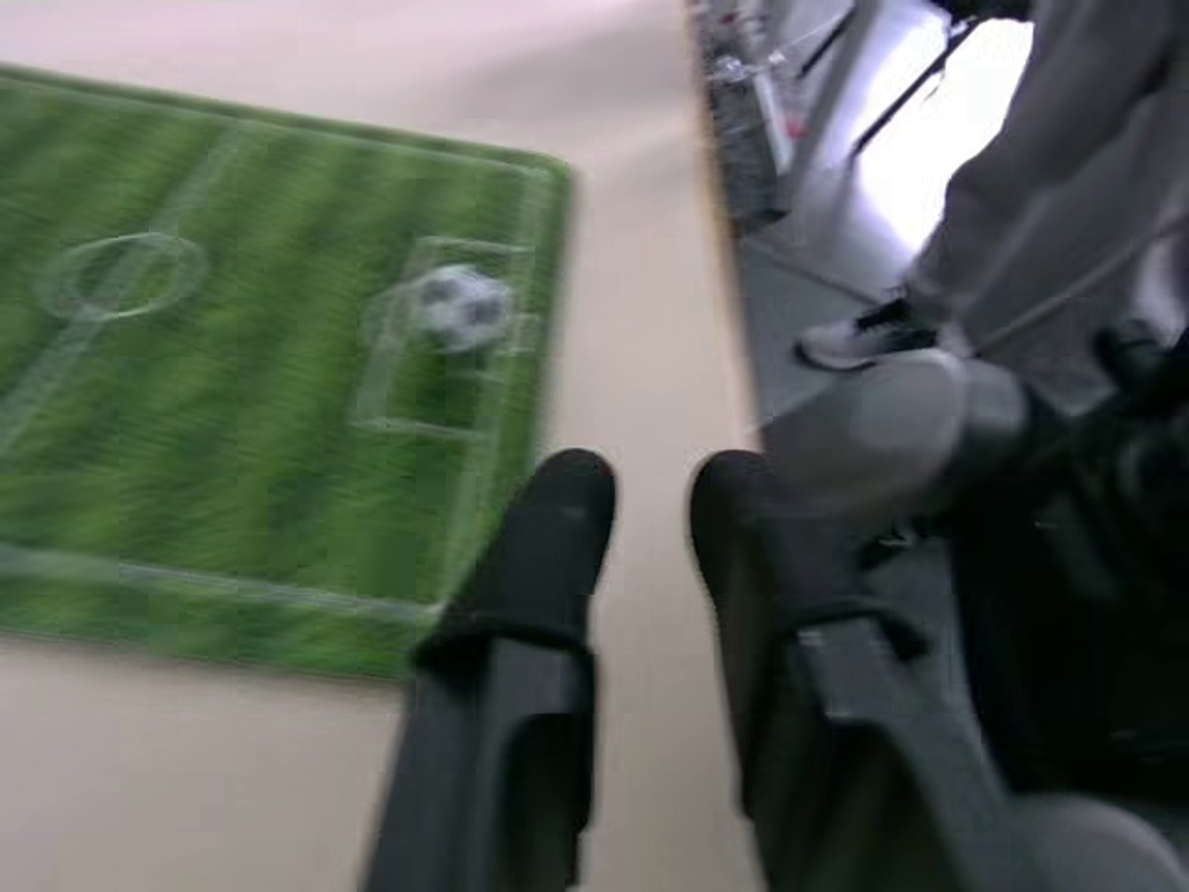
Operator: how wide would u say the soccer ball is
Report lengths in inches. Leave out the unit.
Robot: 1.0
